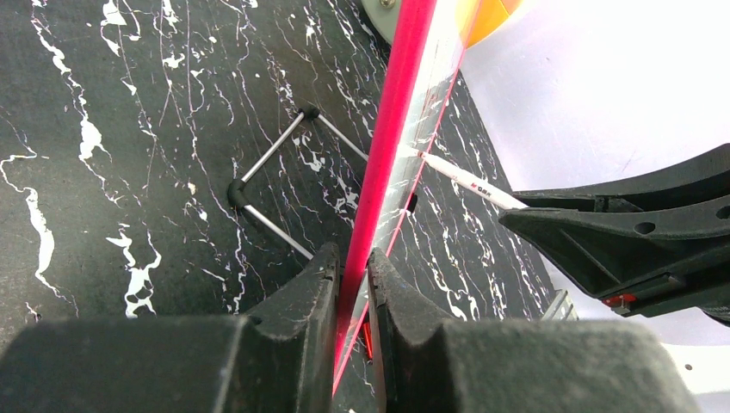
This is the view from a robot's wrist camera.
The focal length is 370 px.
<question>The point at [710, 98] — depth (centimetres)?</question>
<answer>approximately 58.7 cm</answer>
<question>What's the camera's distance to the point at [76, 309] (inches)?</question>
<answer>approximately 7.9 in</answer>
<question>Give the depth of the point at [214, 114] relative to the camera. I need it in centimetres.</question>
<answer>approximately 30.8 cm</answer>
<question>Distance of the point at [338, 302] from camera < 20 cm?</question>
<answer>yes</answer>
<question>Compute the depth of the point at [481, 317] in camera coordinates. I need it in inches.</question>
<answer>approximately 19.9 in</answer>
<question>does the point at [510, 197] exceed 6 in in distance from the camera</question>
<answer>yes</answer>
